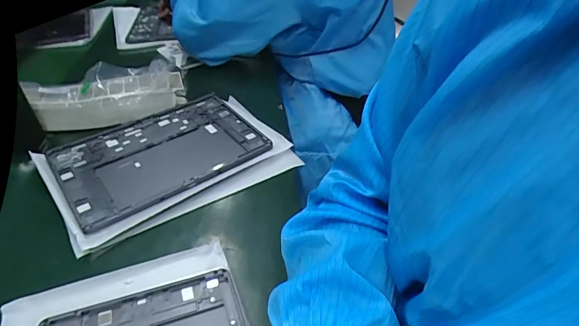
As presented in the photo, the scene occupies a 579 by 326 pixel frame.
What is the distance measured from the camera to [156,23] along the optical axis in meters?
1.009

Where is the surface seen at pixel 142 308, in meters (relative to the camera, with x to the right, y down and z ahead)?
(-0.135, 0.134, 0.352)

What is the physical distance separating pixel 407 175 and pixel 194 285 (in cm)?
24.4

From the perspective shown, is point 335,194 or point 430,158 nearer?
point 430,158

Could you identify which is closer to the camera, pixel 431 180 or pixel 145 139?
pixel 431 180

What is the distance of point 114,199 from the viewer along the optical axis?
17.97 inches

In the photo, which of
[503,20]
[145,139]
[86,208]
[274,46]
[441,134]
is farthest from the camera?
[274,46]

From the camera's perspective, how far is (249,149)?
0.532 meters

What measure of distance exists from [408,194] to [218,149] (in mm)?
351

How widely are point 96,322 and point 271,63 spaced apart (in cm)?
62.6

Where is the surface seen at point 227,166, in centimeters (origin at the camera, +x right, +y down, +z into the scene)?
(-8.2, 0.4, 50.1)

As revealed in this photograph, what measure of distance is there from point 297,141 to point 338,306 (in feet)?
1.907

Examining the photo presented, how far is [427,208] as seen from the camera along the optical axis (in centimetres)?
21.7

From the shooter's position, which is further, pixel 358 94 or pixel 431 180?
pixel 358 94

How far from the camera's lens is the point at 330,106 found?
2.823ft

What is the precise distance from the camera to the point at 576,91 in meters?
0.156

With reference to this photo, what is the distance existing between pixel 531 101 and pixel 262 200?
1.131 ft

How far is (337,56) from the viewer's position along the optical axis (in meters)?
0.822

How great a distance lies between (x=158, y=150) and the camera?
1.739 ft

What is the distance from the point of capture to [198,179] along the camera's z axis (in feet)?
1.583

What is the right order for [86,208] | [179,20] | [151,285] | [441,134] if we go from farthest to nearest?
[179,20] > [86,208] > [151,285] > [441,134]

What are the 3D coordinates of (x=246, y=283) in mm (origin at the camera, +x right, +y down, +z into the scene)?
(-43, 119, 379)

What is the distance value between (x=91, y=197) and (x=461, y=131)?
1.374 ft
